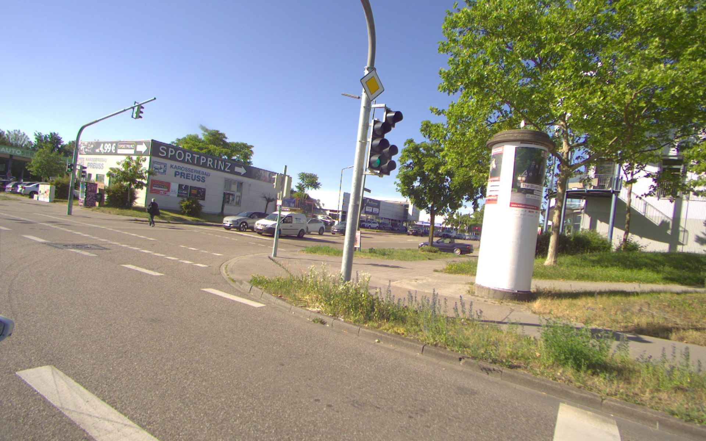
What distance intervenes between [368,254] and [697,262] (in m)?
14.9

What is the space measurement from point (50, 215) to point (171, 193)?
13466mm

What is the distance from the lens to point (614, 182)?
25850 millimetres

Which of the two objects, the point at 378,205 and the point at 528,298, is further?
the point at 378,205

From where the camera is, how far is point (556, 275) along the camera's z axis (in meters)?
13.4

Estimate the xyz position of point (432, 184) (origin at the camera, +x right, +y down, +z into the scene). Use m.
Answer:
(5.29, -3.01, 24.63)

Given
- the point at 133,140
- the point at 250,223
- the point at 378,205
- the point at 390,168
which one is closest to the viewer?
the point at 390,168

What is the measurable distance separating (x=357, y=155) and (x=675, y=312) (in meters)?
7.55

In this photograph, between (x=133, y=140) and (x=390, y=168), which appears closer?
(x=390, y=168)

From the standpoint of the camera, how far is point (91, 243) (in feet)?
39.2

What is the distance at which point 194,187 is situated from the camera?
3737 cm

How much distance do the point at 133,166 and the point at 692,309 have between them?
35.1 m

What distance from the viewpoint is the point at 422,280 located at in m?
11.3

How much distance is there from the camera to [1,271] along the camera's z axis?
21.4 feet

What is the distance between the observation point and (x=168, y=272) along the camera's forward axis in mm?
8370

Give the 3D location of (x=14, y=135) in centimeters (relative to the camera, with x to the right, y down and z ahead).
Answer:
(-7421, -2008, 7930)

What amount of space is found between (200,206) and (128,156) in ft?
28.9

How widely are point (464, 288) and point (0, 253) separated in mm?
11407

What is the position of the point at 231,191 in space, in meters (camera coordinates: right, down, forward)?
(-14.16, -4.33, 41.62)

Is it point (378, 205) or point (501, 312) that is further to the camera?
point (378, 205)

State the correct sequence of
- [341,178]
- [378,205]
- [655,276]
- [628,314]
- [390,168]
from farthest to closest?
[378,205] → [341,178] → [655,276] → [628,314] → [390,168]

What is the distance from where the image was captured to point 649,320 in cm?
722

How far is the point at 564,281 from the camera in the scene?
42.7ft
